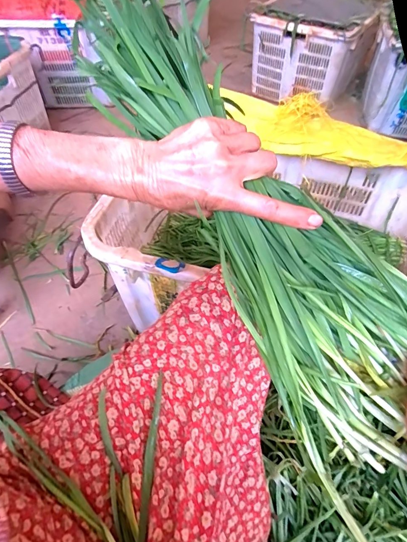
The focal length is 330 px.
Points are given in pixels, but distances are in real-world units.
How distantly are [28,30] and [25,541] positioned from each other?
1.57 metres

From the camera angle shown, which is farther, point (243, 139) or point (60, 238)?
point (60, 238)

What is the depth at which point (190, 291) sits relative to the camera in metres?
0.42

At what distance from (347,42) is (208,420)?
149.9 centimetres

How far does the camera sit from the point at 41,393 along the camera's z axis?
580 millimetres

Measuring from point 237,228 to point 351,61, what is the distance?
159.8cm

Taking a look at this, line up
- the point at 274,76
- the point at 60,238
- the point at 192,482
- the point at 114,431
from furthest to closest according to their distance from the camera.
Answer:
1. the point at 274,76
2. the point at 60,238
3. the point at 114,431
4. the point at 192,482

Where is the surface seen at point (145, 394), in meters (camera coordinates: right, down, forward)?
(-0.064, 0.139, 0.381)

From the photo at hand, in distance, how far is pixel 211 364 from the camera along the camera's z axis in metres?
0.38

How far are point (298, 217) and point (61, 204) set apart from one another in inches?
42.44

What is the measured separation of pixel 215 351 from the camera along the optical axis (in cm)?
37.9

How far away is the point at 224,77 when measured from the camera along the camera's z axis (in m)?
1.78

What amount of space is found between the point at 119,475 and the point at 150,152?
34.3 cm

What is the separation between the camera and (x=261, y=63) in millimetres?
1476

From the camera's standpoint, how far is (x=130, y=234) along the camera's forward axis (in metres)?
0.74

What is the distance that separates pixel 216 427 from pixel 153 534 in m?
0.11

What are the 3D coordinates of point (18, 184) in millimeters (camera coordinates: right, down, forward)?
(-161, -77, 291)

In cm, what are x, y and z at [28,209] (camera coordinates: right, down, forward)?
(-60.2, -21.5, 114.7)

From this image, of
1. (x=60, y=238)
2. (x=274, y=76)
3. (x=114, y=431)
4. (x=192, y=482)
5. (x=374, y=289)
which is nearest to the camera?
(x=374, y=289)

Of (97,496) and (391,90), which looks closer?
(97,496)

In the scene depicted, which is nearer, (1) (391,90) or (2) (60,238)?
(2) (60,238)

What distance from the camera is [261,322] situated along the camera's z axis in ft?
0.88

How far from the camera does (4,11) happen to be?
50.19 inches
